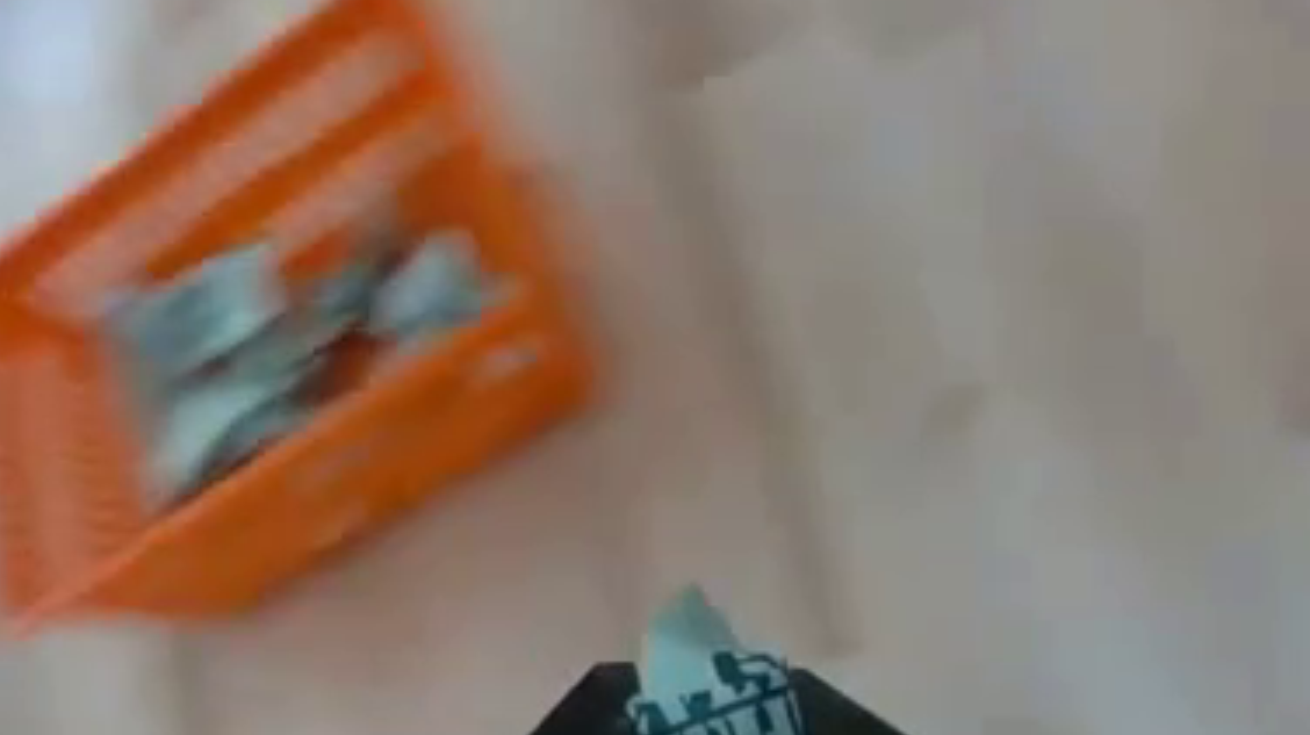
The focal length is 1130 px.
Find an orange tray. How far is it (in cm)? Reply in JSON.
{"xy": [350, 123], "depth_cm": 29.4}
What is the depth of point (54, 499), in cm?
28.2
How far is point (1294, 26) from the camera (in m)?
0.23
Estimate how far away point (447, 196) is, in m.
0.30
